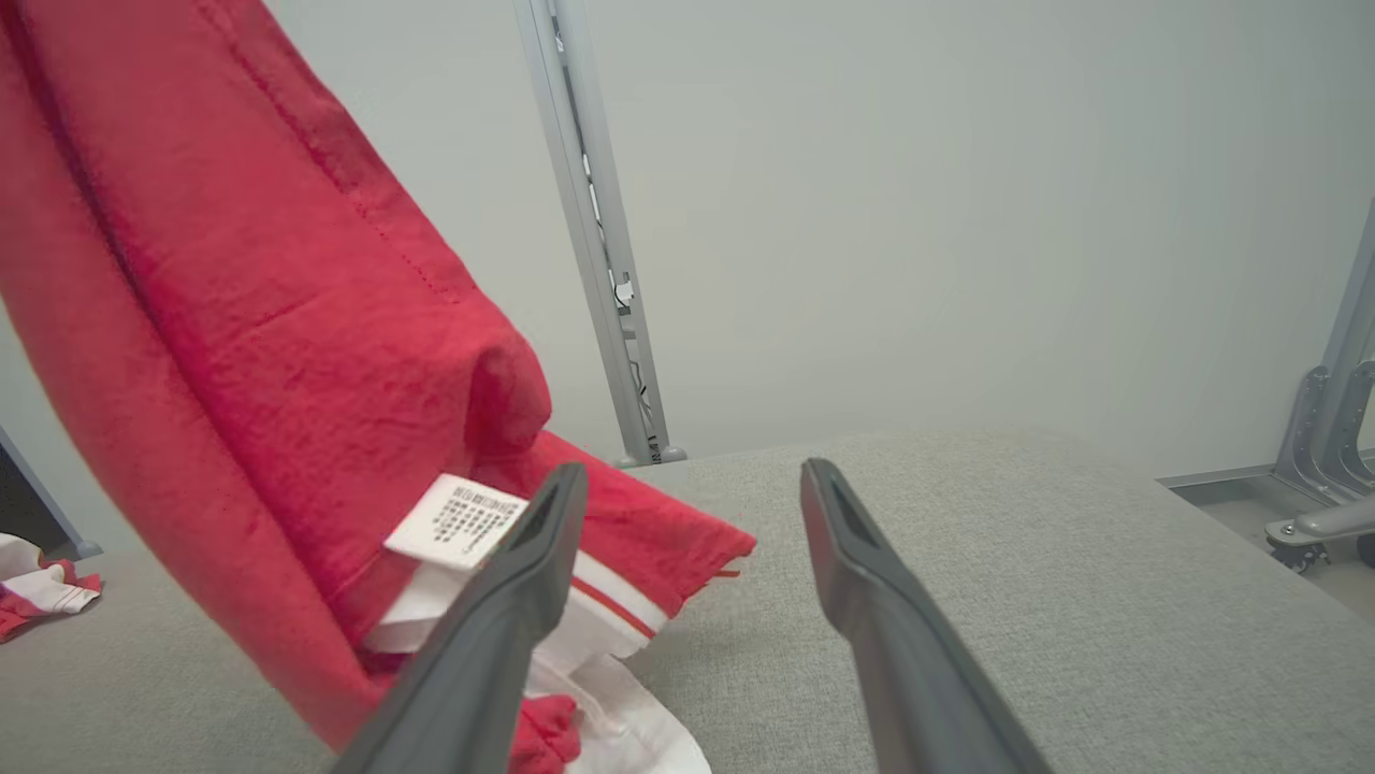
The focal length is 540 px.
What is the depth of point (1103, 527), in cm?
32.4
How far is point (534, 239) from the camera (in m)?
0.69
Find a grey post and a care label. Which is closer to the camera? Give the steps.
Grey post: pixel (596, 238), depth ≈ 69.1 cm
Care label: pixel (458, 520), depth ≈ 15.9 cm
Compare the depths: 15.9 < 69.1
Closer to the camera: care label
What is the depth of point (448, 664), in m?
0.07
